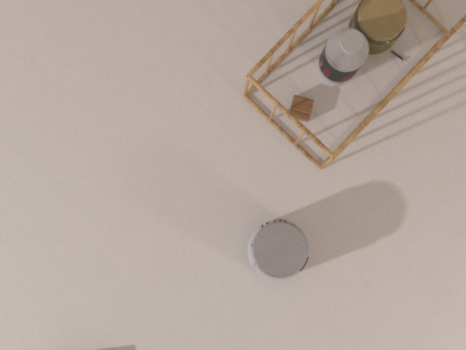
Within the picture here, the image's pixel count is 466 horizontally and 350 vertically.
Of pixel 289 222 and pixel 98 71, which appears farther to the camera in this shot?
pixel 98 71

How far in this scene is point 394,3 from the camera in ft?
4.823

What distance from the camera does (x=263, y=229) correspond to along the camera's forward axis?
4.737 feet

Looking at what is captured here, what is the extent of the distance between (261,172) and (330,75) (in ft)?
0.558

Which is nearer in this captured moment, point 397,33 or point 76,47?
point 397,33

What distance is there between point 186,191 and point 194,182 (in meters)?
0.016

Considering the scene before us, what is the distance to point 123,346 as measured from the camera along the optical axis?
5.032 ft

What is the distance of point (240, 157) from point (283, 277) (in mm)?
207

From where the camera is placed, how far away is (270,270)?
1440mm

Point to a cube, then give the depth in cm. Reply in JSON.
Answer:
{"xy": [301, 108], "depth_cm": 153.3}

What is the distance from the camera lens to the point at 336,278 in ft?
5.069

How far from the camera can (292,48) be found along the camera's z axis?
61.49 inches

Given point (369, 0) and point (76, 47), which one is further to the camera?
point (76, 47)

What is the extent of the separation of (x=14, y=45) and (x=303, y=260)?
1.724 ft

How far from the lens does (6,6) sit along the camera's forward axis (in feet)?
5.143

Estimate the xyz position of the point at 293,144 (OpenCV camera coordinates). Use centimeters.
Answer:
(8.8, -4.5, 155.2)

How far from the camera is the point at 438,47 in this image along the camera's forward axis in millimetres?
1388

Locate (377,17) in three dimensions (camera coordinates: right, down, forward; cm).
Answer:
(19.7, -21.4, 146.8)
